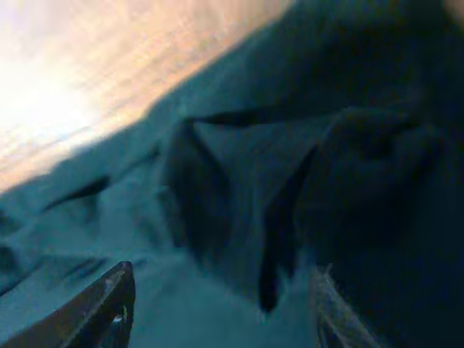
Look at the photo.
The cloth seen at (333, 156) sits 59 millimeters from the gripper's fingertips.
